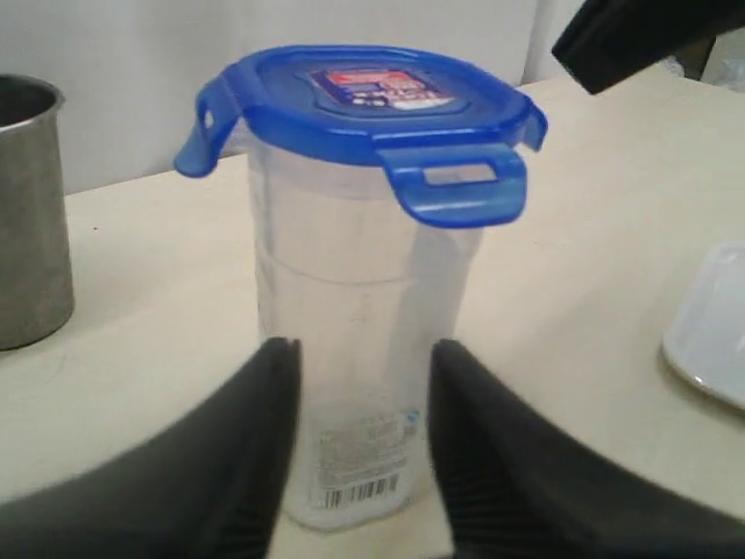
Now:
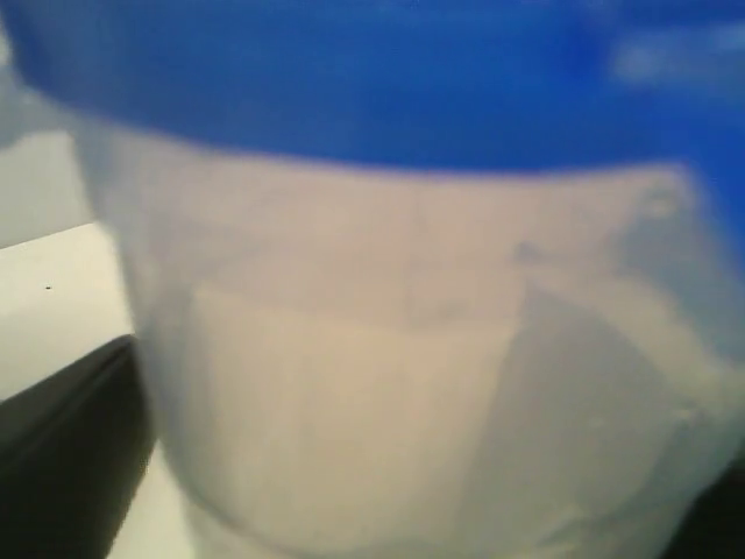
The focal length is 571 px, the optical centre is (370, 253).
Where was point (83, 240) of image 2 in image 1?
[113, 197]
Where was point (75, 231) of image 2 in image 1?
[105, 189]
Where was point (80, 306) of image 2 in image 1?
[119, 244]
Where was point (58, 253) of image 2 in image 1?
[95, 205]
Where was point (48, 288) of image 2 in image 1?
[92, 230]
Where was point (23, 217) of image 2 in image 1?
[67, 176]
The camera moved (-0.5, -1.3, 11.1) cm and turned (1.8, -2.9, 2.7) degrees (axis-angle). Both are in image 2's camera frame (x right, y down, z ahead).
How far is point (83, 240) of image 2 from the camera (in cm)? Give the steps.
Same point in image 1: (113, 197)
Lens distortion: small
Corrected for the turn = (113, 197) rotated by (-1.8, 2.9, -2.7) degrees = (146, 227)
Shift in x = 146 − 83 = 63 px
Pixels from centre = 146 − 370 = -224 px
Depth = (focal length × move right − pixels from centre × move ahead) ÷ shift = (571 × (-0.5) − (-224) × 11.1) ÷ 63 = (-285.5 − (-2486.4)) ÷ 63 = 2200.9 ÷ 63 = 34.9 cm
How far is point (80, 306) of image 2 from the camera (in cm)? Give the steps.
Same point in image 1: (119, 244)
Lens distortion: small
Corrected for the turn = (119, 244) rotated by (-1.8, 2.9, -2.7) degrees = (153, 273)
Shift in x = 153 − 80 = 73 px
Pixels from centre = 153 − 370 = -217 px
Depth = (focal length × move right − pixels from centre × move ahead) ÷ shift = (571 × (-0.5) − (-217) × 11.1) ÷ 73 = (-285.5 − (-2408.7)) ÷ 73 = 2123.2 ÷ 73 = 29.1 cm
